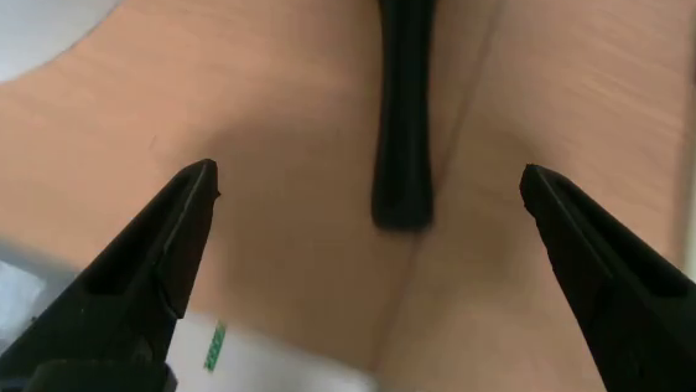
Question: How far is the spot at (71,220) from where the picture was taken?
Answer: 5.6 inches

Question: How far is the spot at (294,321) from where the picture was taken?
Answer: 5.7 inches

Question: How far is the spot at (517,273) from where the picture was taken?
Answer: 6.0 inches

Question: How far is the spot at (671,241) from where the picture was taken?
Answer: 6.2 inches

